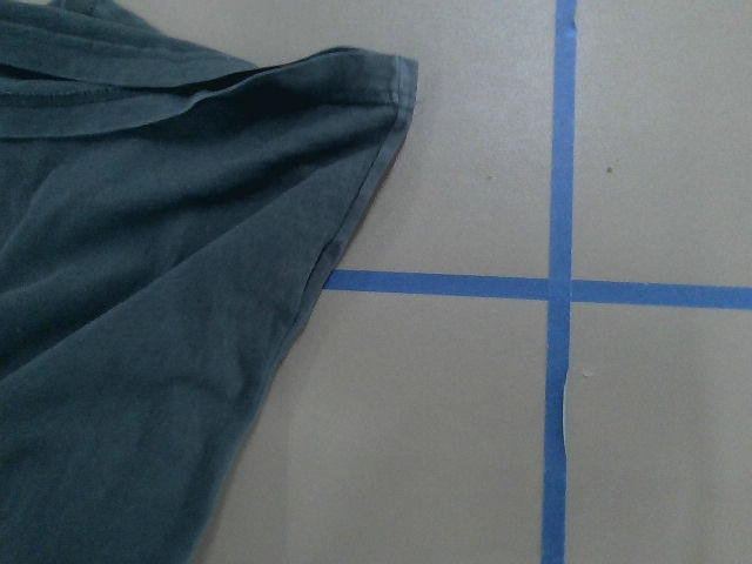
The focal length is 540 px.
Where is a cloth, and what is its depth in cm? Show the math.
Location: (186, 185)
Opposite edges: (208, 49), (208, 517)
Size in pixels = 517 − 49 = 468 px
Actual size ≈ 22.8 cm
Distance = focal length × actual size / size in pixels = 540 × 22.8 / 468 = 26.3 cm
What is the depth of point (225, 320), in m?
0.253
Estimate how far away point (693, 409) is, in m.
0.236
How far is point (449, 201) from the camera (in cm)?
25.9
